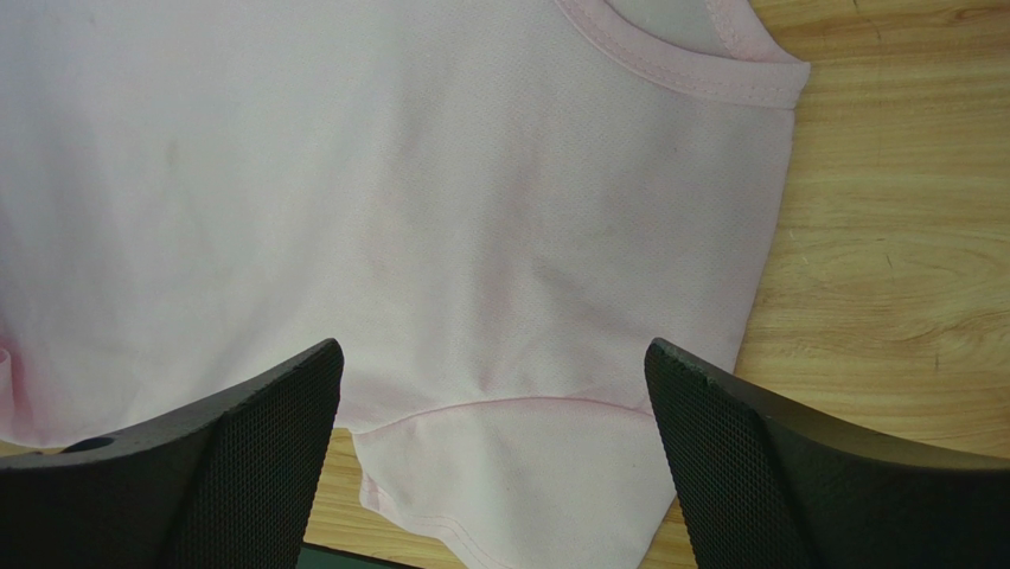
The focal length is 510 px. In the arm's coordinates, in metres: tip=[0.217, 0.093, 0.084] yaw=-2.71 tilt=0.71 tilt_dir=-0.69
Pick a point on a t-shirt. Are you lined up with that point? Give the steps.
T-shirt: at (451, 183)
Spot straight below the gripper: (562, 278)
Gap right in the image ~ -0.052 m
Gap up in the image ~ 0.040 m
Image right, in the arm's axes = (cos(yaw), sin(yaw)) = (cos(-2.71), sin(-2.71)) = (-0.908, -0.418)
Image up, in the arm's axes = (-sin(yaw), cos(yaw)) = (0.418, -0.908)
Move = gap right * image right + gap up * image up = -0.052 * (-0.908, -0.418) + 0.040 * (0.418, -0.908) = (0.064, -0.015) m
Goal = tip + move = (0.217, 0.093) + (0.064, -0.015) = (0.281, 0.078) m
Distance to move = sqrt(0.064**2 + (-0.015)**2) = 0.066 m
Lined up (within 0.02 m)? 0.066 >= 0.02, so no
